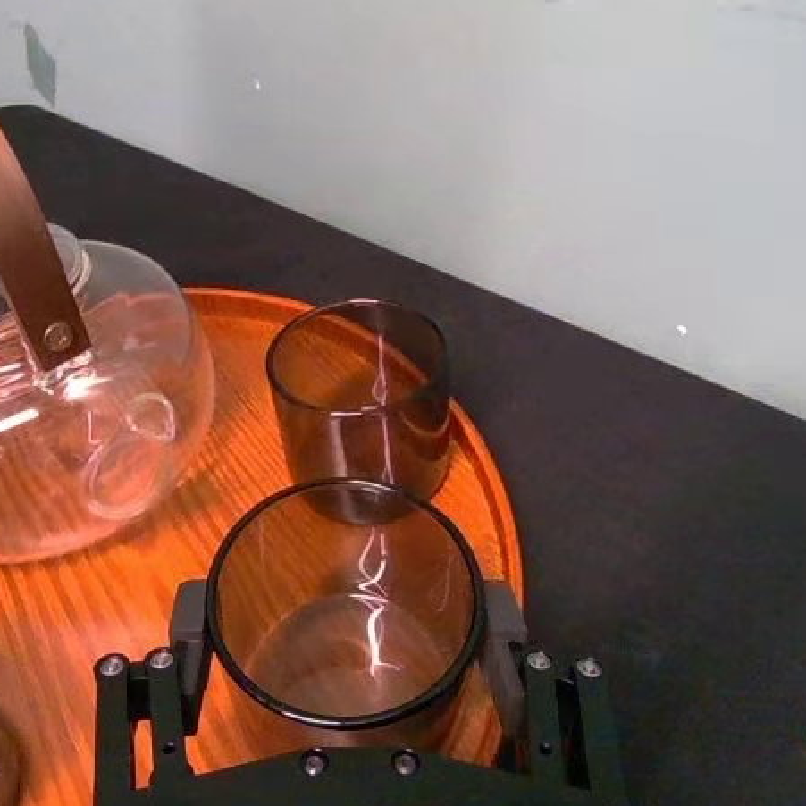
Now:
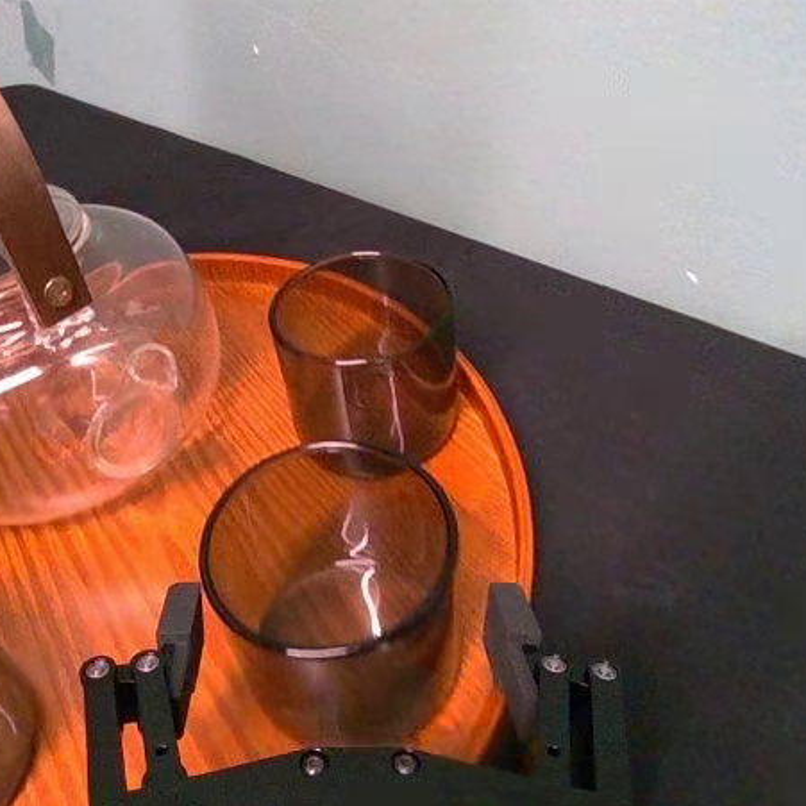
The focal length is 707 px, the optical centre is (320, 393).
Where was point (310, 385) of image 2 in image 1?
[304, 430]
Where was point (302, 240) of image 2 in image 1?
[297, 275]
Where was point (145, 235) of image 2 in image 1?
[144, 274]
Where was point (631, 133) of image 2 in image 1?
[623, 186]
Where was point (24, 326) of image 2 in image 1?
[22, 367]
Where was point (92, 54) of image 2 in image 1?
[92, 80]
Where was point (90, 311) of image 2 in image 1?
[88, 354]
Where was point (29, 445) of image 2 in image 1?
[22, 486]
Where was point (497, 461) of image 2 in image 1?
[487, 510]
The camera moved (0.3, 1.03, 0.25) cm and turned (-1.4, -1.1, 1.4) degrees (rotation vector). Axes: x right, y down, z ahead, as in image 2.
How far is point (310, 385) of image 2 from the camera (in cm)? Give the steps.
Same point in image 1: (304, 430)
Lens distortion: small
Without the rotation = (304, 430) rotated by (1.4, 1.1, -1.4) degrees = (318, 413)
Disparity in y = 413 − 385 = 28 px
Pixels from centre = 413 − 393 = 20 px
Depth = (focal length × move down − pixels from centre × move ahead) / disparity = (707 × 1.03 − 20 × 0.25) / 28 = (728.21 − 5) / 28 = 723.21 / 28 = 25.8 cm
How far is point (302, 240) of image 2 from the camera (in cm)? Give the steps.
Same point in image 1: (297, 275)
Lens distortion: small
Without the rotation = (297, 275) rotated by (1.4, 1.1, -1.4) degrees = (307, 258)
Disparity in y = 258 − 240 = 18 px
Pixels from centre = 258 − 393 = -135 px
Depth = (focal length × move down − pixels from centre × move ahead) / disparity = (707 × 1.03 − (-135) × 0.25) / 18 = (728.21 − (-33.75)) / 18 = 761.96 / 18 = 42.3 cm
